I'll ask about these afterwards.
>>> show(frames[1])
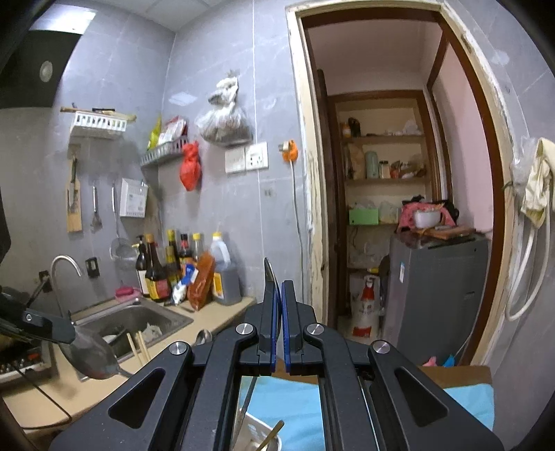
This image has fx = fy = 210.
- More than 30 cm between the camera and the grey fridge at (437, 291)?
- Yes
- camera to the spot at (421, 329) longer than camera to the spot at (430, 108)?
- No
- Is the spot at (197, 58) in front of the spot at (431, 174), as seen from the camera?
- Yes
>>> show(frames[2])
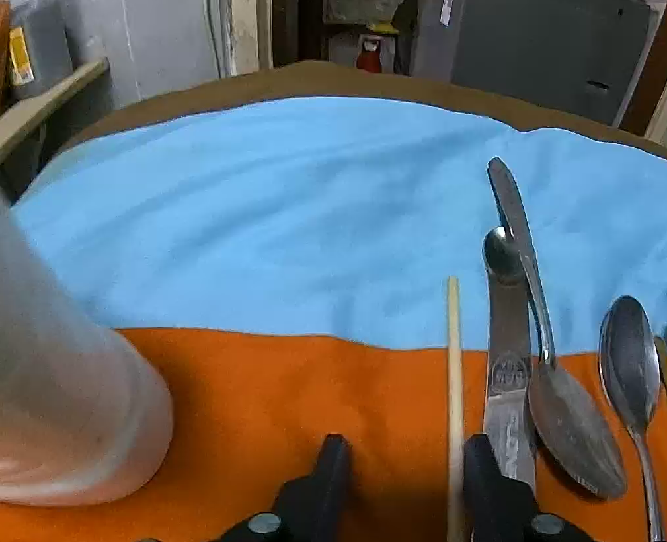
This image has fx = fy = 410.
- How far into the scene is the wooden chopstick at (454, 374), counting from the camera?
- 13.1 cm
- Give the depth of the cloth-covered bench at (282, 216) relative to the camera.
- 17.3 cm
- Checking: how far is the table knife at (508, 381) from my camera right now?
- 12.7 cm
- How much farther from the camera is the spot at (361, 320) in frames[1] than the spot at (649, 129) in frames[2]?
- 91.8 cm
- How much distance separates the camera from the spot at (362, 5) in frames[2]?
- 146.4 cm
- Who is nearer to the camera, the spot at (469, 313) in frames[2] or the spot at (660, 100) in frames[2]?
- The spot at (469, 313) in frames[2]
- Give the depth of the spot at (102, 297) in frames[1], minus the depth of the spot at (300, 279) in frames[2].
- 48.6 cm
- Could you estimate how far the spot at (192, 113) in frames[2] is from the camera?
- 23.0 cm
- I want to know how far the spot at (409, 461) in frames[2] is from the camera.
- 11.0 cm
